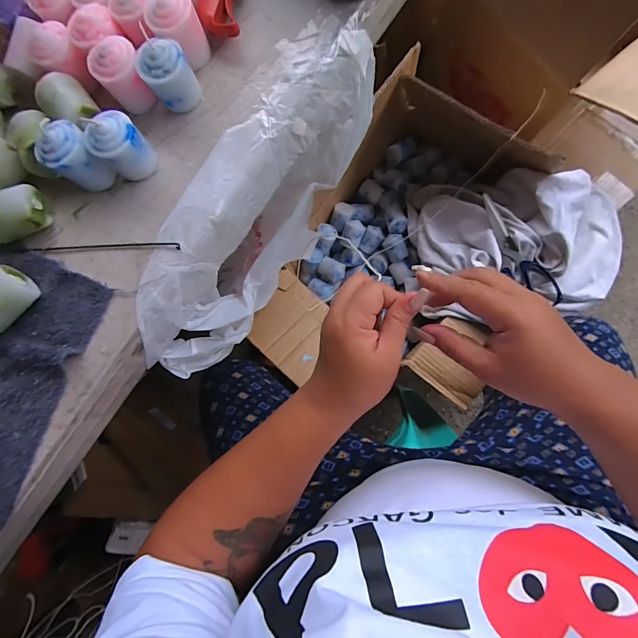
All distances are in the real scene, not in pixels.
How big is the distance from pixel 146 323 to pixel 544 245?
519 millimetres

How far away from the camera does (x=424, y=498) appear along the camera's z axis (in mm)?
297

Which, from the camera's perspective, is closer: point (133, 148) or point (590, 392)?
point (590, 392)

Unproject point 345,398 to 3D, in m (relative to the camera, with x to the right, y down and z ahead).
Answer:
(0.020, 0.060, 0.267)

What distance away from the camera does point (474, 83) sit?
629 millimetres

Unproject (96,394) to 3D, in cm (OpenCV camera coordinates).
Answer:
(-18.0, 6.1, 28.9)

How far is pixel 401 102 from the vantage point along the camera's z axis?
56.8cm

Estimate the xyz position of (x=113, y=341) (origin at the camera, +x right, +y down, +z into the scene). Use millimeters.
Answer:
(-166, 18, 288)

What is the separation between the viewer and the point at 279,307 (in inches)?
22.83

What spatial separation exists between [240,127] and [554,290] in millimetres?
470

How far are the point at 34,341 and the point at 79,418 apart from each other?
0.235 feet

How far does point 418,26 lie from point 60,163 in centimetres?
67.5

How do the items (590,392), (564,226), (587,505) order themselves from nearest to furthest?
(590,392), (587,505), (564,226)

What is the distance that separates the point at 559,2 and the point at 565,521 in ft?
1.976

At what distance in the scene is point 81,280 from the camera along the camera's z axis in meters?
0.294

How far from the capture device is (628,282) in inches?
37.27

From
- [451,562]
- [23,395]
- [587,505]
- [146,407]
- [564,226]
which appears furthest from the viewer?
[146,407]

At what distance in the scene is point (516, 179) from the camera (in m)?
0.542

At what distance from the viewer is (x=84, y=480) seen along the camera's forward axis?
63.4 centimetres

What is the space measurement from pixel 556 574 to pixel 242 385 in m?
0.398

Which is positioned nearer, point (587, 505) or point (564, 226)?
point (587, 505)

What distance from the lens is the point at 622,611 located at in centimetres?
15.6

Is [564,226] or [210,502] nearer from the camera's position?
[210,502]
